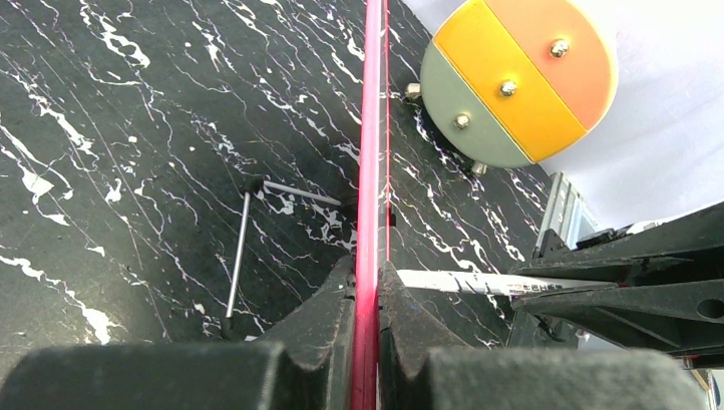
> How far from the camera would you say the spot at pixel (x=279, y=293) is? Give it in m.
0.383
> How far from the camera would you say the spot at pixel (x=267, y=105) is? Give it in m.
0.475
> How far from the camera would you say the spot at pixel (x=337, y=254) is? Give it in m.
0.442
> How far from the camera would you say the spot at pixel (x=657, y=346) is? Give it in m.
0.206
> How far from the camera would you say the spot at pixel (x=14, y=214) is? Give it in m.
0.293
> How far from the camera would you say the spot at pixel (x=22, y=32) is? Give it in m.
0.351
